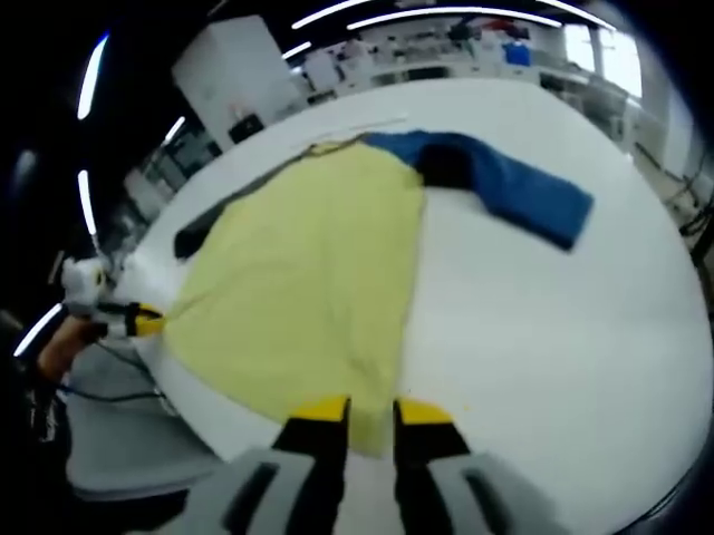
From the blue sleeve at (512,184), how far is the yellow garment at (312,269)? Approx. 8.4 inches.
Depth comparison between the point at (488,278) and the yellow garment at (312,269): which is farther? The yellow garment at (312,269).
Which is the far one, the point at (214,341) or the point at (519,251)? The point at (214,341).
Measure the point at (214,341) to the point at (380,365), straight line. Approx. 7.0 inches.
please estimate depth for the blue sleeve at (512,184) Approx. 7.2 inches.
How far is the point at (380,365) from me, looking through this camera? Approx. 5.4 inches.
